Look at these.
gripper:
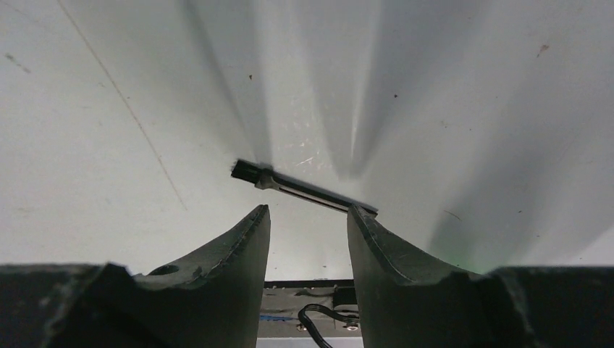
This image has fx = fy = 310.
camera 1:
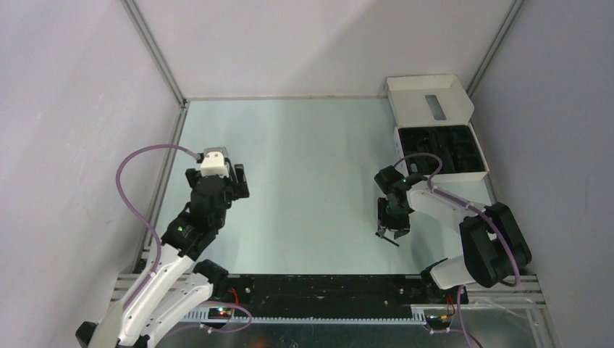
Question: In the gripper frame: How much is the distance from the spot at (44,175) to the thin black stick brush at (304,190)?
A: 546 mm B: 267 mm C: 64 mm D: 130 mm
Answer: D

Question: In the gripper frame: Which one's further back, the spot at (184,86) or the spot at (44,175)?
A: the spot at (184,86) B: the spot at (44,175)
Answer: B

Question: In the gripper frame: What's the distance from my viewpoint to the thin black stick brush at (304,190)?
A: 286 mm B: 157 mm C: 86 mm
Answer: B

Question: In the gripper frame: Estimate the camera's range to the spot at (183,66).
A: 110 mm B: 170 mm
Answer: A

